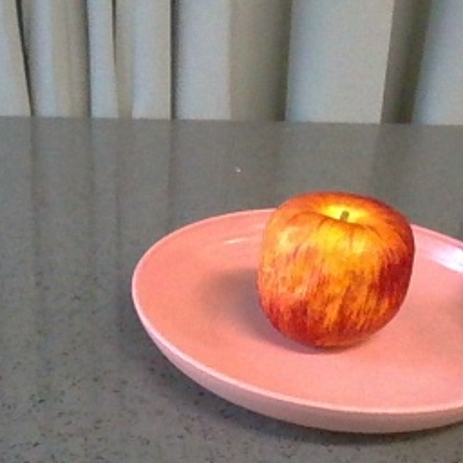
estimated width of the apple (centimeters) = 6.6
